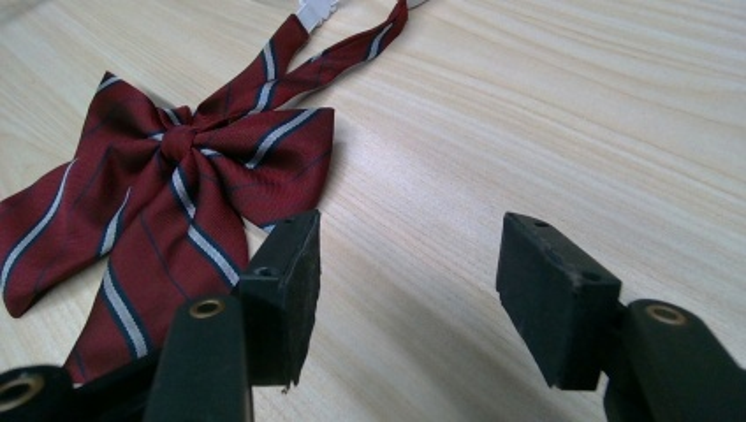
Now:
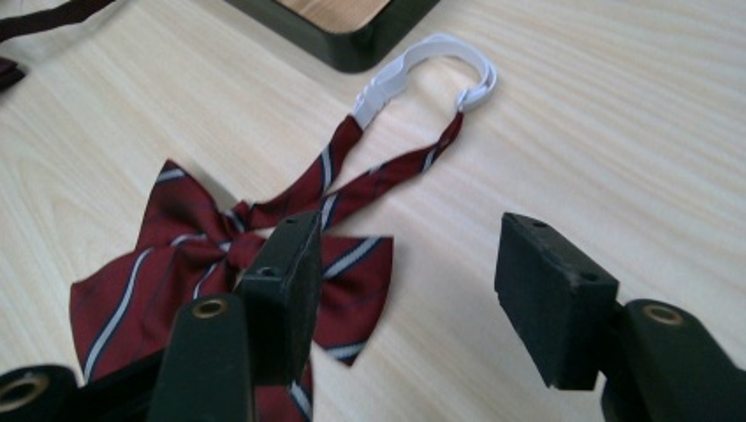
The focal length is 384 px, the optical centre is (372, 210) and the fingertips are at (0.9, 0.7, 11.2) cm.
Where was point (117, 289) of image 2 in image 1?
[46, 197]
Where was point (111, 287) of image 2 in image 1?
[41, 196]
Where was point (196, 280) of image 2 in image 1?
[132, 181]
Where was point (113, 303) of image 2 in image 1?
[41, 210]
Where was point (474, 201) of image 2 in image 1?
[422, 80]
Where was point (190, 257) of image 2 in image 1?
[125, 153]
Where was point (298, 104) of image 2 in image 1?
[247, 26]
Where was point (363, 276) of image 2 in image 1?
[300, 144]
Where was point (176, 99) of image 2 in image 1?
[128, 37]
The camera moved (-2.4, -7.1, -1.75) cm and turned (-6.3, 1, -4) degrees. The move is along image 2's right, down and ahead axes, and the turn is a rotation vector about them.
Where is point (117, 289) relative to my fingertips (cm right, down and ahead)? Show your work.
Match in image 1: (46, 197)
Lens distortion: small
Corrected for the turn = (46, 197) rotated by (6.3, -1, 4) degrees = (33, 130)
Shift in y = 130 - 289 = -159 px
Pixels from centre = 130 - 210 = -80 px
Depth = (focal length * move down - pixels from centre * move ahead) / shift = (384 * (-7.1) - (-80) * (-1.75)) / (-159) = (-2726.4 - 140) / (-159) = -2866.4 / (-159) = 18.0 cm
Right of the camera ≈ -12.1 cm
Down from the camera ≈ 3.7 cm
From the fingertips = (right, down, depth) - fingertips = (-12.1, 3.7, 18.0) - (0.9, 0.7, 11.2) = (-13.0, 3.0, 6.8) cm
Between the fingers? no
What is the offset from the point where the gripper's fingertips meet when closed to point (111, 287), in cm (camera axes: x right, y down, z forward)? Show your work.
Match in image 1: (41, 196)
Lens distortion: small
Corrected for the turn = (41, 196) rotated by (6.3, -1, 4) degrees = (28, 129)
Shift in y = 129 - 287 = -158 px
Pixels from centre = 129 - 210 = -81 px
Depth = (focal length * move down - pixels from centre * move ahead) / shift = (384 * (-7.1) - (-81) * (-1.75)) / (-158) = (-2726.4 - 141.75) / (-158) = -2868.15 / (-158) = 18.2 cm
Right of the camera = (x - centre x) * depth / focal length = (111 - 372) * 18.2 / 384 = -12.4 cm
Down from the camera = (y - centre y) * depth / focal length = (287 - 210) * 18.2 / 384 = 3.6 cm
From the fingertips = (right, down, depth) - fingertips = (-12.4, 3.6, 18.2) - (0.9, 0.7, 11.2) = (-13.3, 2.9, 7.0) cm
Between the fingers? no
